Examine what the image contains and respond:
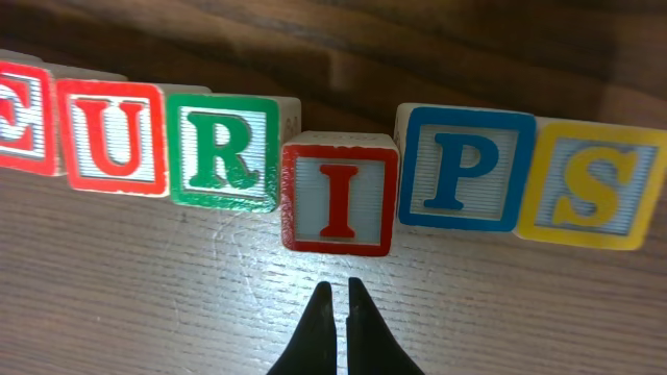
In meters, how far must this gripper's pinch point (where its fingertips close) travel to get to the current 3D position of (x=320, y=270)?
0.03

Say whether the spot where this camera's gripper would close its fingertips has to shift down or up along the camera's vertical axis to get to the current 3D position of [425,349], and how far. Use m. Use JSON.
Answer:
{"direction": "down", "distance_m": 0.028}

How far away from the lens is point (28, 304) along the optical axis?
0.473ft

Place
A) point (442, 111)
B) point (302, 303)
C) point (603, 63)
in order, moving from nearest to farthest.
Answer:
point (442, 111) → point (603, 63) → point (302, 303)

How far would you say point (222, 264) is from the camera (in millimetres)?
129

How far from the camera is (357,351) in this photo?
0.199 feet

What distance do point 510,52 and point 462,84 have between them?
0.02 metres

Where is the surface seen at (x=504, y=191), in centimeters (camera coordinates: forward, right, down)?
(8.2, 4.3, 0.1)

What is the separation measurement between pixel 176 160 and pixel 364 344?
6.5cm

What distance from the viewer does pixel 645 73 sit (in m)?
0.10

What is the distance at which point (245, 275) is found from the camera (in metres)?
0.13

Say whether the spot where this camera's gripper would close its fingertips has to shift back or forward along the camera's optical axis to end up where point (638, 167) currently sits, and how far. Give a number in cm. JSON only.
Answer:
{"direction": "back", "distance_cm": 1.7}

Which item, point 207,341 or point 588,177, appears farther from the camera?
point 207,341

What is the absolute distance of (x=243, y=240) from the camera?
4.96 inches

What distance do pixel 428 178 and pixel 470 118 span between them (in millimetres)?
17

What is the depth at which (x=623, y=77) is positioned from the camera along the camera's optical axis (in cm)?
10.0

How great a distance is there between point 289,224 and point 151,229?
0.230ft

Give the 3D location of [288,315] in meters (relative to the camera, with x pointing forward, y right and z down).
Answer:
(0.132, -0.016, 0.050)

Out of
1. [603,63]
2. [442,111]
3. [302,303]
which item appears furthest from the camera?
[302,303]

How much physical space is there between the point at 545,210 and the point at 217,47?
0.11 metres

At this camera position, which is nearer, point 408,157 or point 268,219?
point 408,157

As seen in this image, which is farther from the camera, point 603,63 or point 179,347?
point 179,347

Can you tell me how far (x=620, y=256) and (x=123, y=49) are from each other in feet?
0.60

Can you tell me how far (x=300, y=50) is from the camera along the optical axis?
0.352 feet

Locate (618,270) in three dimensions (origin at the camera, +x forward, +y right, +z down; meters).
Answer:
(0.114, 0.098, 0.029)

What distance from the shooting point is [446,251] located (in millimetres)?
119

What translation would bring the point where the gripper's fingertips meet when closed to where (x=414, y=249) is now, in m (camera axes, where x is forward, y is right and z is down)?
(0.025, 0.030, -0.012)
